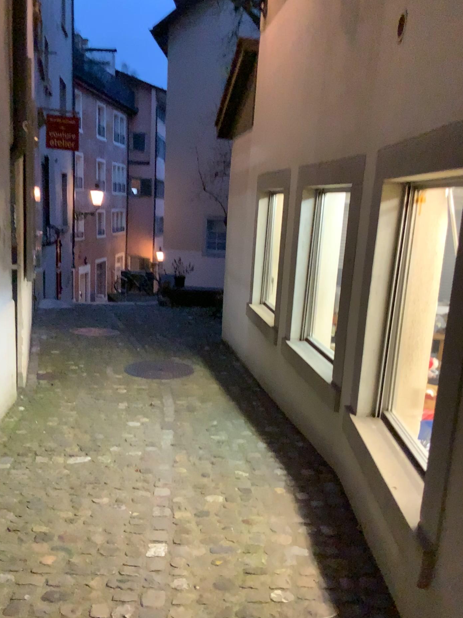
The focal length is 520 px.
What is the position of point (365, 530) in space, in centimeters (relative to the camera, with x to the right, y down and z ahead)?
(60, 99, 234)

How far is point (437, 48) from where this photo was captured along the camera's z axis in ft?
5.80

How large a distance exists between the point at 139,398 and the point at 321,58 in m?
2.82

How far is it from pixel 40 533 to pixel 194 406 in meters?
1.92

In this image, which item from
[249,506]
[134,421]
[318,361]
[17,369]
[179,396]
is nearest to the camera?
[249,506]

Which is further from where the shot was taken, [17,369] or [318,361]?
[17,369]

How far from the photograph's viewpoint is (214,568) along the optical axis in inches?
82.0

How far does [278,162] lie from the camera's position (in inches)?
174

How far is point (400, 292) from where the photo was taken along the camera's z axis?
2.57 meters

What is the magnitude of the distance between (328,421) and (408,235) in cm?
122

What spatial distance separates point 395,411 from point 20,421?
8.13 ft

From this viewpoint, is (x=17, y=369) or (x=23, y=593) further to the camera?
(x=17, y=369)

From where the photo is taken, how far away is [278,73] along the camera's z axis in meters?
4.48

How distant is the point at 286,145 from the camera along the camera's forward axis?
166 inches

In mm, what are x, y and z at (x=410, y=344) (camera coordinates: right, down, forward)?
(873, 172, 2548)

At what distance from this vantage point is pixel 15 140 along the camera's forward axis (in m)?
3.76

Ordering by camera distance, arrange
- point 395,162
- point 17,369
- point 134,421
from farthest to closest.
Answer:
1. point 17,369
2. point 134,421
3. point 395,162

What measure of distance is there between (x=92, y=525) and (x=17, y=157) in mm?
2676

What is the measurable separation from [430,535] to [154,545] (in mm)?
1160

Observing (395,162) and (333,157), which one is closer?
(395,162)

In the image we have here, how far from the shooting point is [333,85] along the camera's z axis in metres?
3.16

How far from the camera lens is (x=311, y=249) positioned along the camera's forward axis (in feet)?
12.9

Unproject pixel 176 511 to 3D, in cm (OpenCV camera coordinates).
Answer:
(-26, 97, 251)
